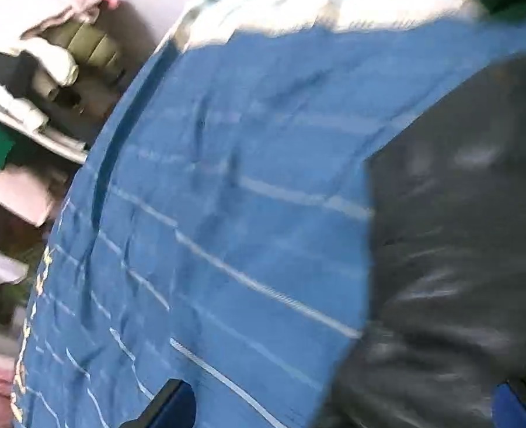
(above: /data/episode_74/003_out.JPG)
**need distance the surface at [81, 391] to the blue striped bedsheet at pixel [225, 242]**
0.242 meters.

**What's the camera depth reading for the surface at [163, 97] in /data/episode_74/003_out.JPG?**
0.527 meters.

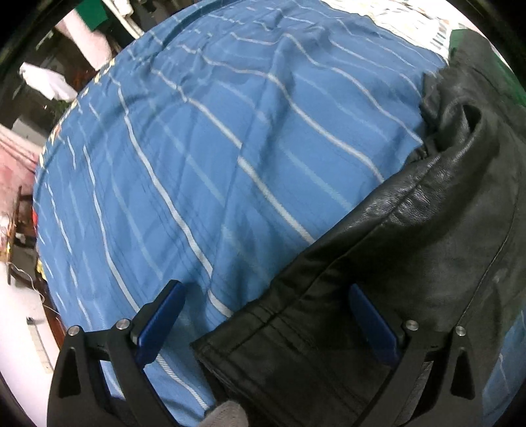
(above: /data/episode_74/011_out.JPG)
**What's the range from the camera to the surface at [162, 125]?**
0.147 meters.

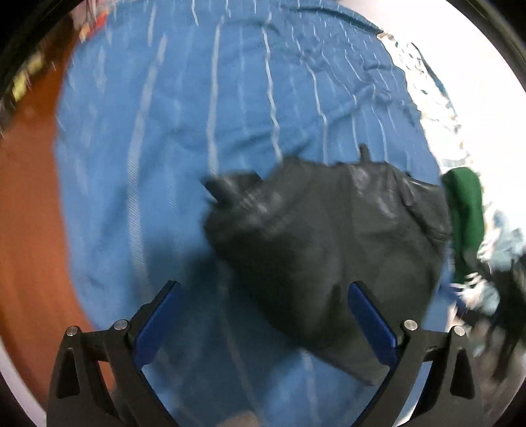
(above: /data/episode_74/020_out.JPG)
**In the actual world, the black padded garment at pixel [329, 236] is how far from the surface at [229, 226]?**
0.084 meters.

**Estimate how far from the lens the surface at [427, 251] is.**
0.234 meters.

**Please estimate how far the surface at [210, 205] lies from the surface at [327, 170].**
0.115 meters.

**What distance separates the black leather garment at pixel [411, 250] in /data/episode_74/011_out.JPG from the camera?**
0.095 meters.

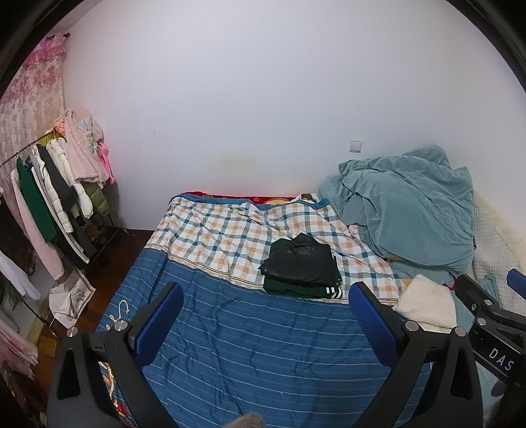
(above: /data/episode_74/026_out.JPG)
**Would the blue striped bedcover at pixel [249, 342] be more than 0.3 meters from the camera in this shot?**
Yes.

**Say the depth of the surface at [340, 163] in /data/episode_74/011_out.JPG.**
0.113 meters.

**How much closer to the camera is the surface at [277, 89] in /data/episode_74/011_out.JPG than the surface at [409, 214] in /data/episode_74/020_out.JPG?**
0.096 meters.

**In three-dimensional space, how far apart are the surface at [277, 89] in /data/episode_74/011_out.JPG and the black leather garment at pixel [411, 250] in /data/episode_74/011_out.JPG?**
0.148 meters.

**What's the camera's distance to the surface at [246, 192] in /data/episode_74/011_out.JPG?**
0.115 meters.

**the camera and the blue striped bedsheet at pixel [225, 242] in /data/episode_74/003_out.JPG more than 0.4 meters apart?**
No.

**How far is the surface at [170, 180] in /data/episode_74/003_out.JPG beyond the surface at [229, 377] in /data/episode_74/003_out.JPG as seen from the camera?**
0.170 meters.

